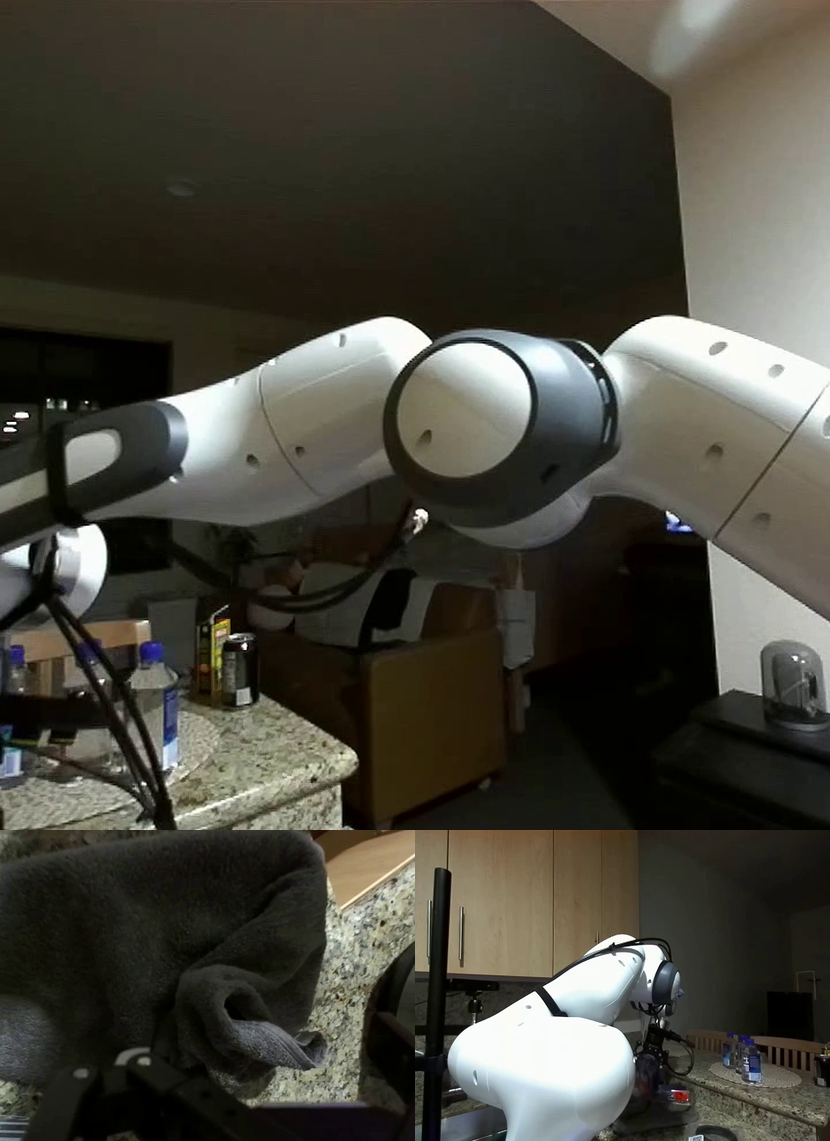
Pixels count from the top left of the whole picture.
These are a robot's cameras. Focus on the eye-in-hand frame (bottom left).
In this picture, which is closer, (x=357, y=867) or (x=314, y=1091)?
(x=314, y=1091)

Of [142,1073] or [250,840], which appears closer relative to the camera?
[142,1073]

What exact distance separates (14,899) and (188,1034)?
159 millimetres

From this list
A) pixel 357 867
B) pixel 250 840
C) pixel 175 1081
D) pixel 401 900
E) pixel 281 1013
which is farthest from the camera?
pixel 357 867

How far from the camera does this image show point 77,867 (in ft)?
0.850

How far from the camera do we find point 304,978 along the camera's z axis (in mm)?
340

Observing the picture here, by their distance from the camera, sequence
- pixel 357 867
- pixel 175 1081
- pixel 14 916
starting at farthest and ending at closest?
1. pixel 357 867
2. pixel 14 916
3. pixel 175 1081

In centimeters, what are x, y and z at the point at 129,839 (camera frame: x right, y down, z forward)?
(-6.0, -11.2, 27.5)

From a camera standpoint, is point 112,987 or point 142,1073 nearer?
point 142,1073

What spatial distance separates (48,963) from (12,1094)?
118 mm

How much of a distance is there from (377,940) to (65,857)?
34.5cm

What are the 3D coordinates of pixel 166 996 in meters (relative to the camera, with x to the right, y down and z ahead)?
(-0.033, 0.009, 0.295)

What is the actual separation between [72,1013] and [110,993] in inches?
1.32

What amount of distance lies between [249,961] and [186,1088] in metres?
0.216

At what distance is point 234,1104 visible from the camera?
0.287 ft

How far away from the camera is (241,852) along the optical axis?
293 millimetres

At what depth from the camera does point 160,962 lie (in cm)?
29.2

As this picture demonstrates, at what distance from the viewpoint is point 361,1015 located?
0.430m

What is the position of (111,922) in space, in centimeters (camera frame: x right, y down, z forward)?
(-7.3, -4.8, 27.1)

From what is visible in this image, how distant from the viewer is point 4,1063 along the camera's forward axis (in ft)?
0.906

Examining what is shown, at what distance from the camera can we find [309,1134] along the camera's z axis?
0.086m

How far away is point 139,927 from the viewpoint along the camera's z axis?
0.280 meters

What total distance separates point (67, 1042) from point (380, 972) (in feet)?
1.176
